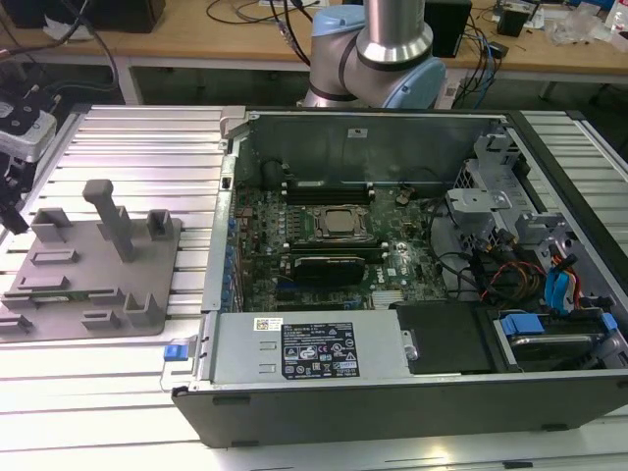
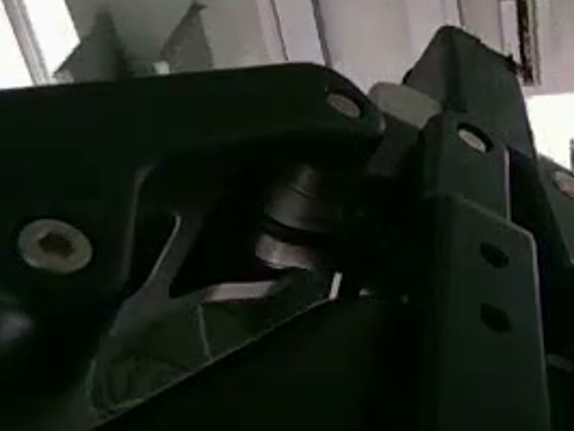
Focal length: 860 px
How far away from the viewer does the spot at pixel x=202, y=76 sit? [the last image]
107 mm
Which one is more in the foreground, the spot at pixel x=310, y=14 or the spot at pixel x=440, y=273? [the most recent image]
the spot at pixel x=440, y=273
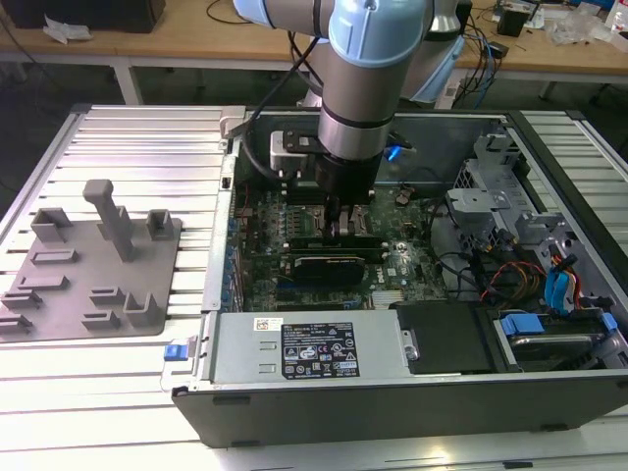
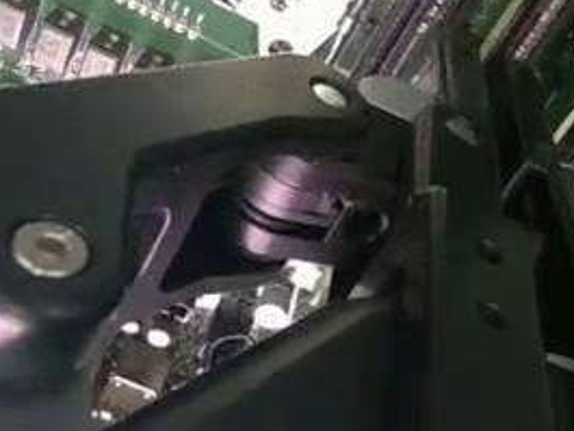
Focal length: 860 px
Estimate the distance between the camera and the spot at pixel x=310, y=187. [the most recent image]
114 mm
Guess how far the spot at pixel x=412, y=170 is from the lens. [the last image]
119 mm
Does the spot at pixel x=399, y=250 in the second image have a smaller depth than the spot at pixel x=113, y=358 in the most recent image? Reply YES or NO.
YES
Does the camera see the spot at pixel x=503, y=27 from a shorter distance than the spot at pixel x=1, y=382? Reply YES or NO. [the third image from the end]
NO
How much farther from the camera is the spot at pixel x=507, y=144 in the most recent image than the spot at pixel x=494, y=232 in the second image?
35 mm
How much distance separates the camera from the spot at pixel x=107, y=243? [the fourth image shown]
79 mm
